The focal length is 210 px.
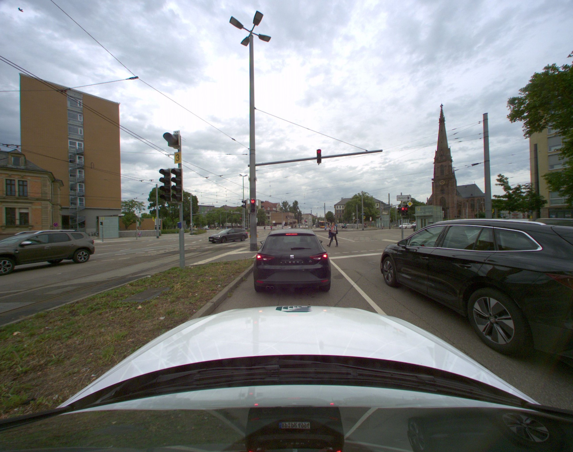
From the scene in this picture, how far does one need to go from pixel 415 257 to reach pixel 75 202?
7818 cm

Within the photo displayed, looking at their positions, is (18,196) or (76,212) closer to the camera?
(18,196)

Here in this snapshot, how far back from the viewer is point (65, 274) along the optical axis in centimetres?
753

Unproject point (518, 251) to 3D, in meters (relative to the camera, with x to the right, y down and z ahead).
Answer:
(2.65, 0.30, 2.49)

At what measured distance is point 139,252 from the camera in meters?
14.8

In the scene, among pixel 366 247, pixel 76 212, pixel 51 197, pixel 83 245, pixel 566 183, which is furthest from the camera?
pixel 76 212

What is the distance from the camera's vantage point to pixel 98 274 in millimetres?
7753

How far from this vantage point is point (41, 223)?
109 feet

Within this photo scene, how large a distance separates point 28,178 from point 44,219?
6.35 metres

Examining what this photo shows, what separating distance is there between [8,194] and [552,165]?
3258 inches

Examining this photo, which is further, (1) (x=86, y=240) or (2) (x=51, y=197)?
(2) (x=51, y=197)

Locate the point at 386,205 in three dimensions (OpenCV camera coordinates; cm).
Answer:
(2357, -462, 5257)

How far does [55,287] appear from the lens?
19.5 ft

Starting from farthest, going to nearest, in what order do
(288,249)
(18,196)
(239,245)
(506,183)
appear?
(18,196), (506,183), (239,245), (288,249)

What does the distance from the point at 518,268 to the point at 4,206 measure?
52348 millimetres

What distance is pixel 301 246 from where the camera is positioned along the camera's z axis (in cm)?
448

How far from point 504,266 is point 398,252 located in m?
2.30

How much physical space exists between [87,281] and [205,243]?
15414 mm

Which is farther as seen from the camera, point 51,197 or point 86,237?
point 51,197

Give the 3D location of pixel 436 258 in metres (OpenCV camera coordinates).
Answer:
(2.45, 0.56, 3.59)

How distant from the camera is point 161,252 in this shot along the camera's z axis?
14024 mm

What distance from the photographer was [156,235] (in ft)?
135

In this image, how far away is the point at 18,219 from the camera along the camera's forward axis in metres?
31.7
